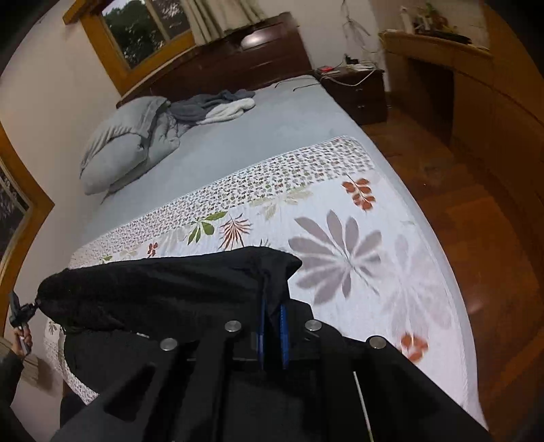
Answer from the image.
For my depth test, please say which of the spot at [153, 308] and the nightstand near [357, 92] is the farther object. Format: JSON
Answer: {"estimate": "nightstand near [357, 92]"}
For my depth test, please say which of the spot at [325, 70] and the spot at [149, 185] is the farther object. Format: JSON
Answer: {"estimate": "spot at [325, 70]"}
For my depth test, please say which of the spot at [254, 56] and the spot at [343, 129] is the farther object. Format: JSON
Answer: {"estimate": "spot at [254, 56]"}
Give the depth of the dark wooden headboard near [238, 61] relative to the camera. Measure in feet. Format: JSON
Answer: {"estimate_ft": 4.1}
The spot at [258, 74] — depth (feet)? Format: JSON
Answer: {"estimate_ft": 4.3}
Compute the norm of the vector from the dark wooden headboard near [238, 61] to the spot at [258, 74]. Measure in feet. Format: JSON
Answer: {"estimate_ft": 0.7}
